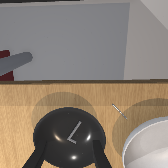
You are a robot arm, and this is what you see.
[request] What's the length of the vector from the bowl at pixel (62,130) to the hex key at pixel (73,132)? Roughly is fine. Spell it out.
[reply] three centimetres
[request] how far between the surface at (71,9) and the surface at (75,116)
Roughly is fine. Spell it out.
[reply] ninety-eight centimetres
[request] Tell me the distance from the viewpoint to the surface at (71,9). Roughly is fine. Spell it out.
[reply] one hundred eight centimetres
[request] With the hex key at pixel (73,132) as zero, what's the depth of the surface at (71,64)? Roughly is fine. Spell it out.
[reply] eighty-five centimetres
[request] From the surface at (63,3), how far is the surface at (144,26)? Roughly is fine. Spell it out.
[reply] sixty-four centimetres
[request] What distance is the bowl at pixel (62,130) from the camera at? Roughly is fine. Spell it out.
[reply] thirty-seven centimetres
